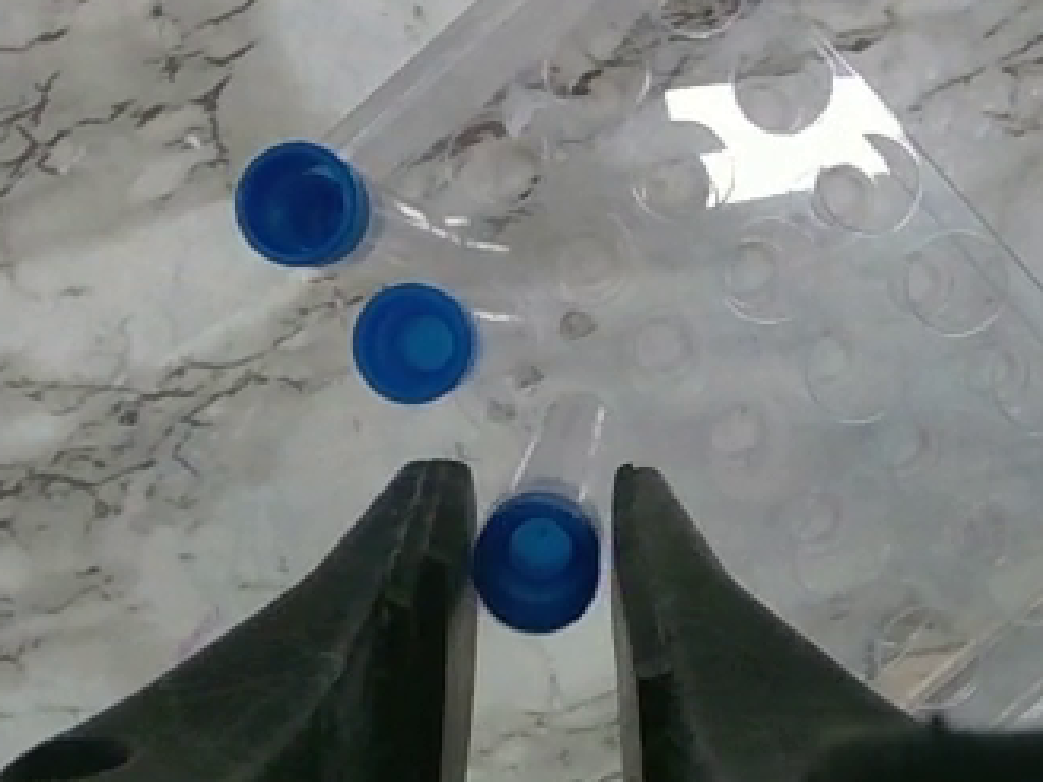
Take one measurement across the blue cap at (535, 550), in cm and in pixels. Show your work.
Physical size ~ 1.3 cm
Endpoints: (535, 494), (535, 634)
Size in the image = 634 - 494 = 140 px
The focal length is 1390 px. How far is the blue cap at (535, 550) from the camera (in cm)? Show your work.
Depth = focal length * physical size / size in the image = 1390 * 1.3 / 140 = 12.9 cm
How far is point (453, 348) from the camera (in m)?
0.146
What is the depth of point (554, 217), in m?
0.233
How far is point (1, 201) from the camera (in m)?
0.236
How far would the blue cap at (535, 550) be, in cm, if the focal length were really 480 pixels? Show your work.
Depth = focal length * physical size / size in the image = 480 * 1.3 / 140 = 4.5 cm
